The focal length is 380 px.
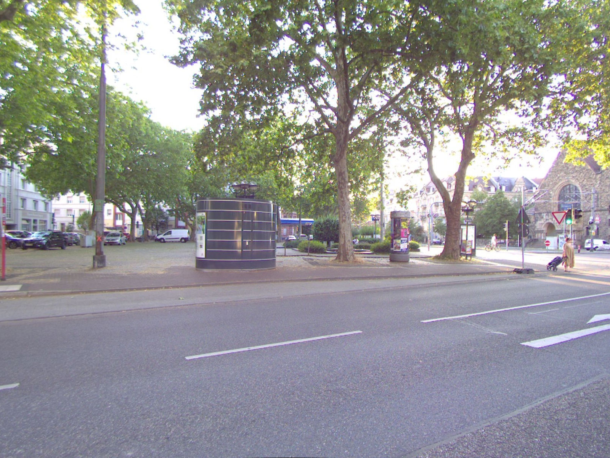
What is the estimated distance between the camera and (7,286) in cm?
967

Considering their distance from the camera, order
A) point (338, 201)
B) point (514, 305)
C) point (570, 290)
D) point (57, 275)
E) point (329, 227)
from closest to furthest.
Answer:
point (514, 305)
point (570, 290)
point (57, 275)
point (338, 201)
point (329, 227)

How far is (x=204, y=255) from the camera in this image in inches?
567

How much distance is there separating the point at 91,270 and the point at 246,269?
5517mm

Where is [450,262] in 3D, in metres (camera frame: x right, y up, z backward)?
(7.60, -1.68, -20.00)

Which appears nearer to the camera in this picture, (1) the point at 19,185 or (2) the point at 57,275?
(2) the point at 57,275

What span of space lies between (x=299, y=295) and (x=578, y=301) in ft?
21.6

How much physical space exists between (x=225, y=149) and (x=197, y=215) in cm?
838

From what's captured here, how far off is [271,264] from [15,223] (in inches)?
2390

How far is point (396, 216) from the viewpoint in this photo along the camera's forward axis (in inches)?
848

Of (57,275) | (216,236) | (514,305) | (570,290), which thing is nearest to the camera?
(514,305)

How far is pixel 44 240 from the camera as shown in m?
28.3

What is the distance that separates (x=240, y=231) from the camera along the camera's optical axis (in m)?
14.5

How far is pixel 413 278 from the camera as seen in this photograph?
1428 cm

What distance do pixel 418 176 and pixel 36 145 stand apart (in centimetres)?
3313

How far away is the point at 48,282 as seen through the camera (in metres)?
10.5

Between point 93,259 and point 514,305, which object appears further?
point 93,259

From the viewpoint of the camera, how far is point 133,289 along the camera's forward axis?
10.7 meters

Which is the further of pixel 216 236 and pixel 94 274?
pixel 216 236

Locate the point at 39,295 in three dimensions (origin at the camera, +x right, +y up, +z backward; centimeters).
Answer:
(-674, -163, -927)

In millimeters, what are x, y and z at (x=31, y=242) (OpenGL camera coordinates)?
(-20796, -1018, -27707)

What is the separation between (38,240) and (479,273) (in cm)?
3017

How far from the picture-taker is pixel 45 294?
9.54 meters
